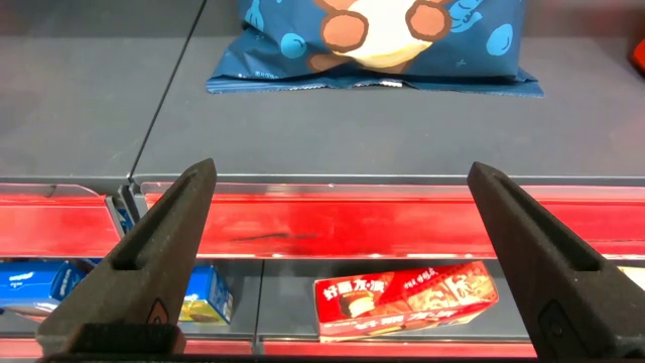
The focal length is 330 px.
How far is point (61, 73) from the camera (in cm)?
22.4
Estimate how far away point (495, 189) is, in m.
0.107
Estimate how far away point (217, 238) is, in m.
0.182
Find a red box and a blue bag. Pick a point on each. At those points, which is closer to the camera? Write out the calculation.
Red box: at (404, 296), depth ≈ 43.3 cm
Blue bag: at (373, 40), depth ≈ 17.8 cm
Depths: 17.8 < 43.3
Closer to the camera: blue bag
